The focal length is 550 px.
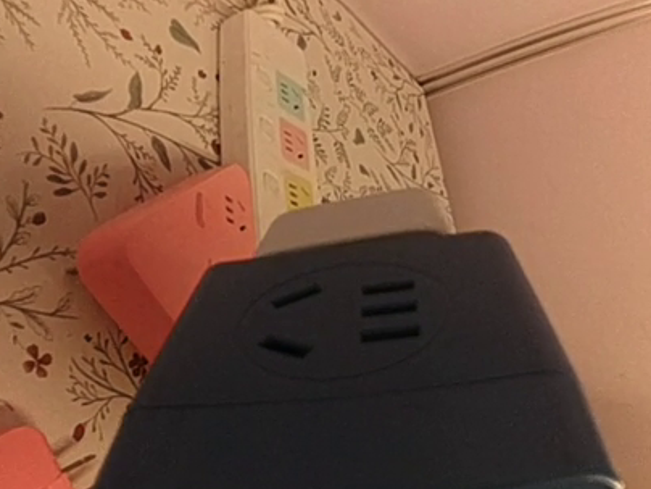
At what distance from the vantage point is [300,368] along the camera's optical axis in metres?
0.068

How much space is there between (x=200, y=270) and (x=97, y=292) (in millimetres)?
54

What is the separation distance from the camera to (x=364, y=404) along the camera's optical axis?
0.060m

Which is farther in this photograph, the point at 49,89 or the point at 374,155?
the point at 374,155

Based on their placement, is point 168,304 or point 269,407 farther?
point 168,304

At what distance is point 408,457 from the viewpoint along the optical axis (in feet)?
0.171

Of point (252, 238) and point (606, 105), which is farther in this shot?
point (606, 105)

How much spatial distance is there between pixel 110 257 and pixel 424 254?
163mm

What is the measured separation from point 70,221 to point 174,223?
2.13 inches

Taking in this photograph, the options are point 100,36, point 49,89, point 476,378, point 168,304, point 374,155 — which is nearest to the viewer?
point 476,378

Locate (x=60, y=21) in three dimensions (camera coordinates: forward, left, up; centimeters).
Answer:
(26.5, 14.9, 12.2)

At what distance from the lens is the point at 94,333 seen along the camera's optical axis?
0.243 metres

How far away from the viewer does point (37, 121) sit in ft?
0.794

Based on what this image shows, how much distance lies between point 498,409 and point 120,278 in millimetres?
191

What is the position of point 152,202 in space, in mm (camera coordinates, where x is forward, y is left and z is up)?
(249, 81, 19)

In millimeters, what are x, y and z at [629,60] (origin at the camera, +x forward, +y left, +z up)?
(743, -475, 294)

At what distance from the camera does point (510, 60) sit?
834 mm

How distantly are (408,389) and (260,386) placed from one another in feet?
0.060

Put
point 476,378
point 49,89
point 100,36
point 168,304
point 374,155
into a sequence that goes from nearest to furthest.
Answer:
point 476,378
point 168,304
point 49,89
point 100,36
point 374,155

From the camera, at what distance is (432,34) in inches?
30.98

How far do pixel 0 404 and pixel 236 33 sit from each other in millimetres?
296

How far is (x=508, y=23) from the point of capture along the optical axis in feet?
2.543

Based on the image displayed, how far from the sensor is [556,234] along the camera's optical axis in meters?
0.770
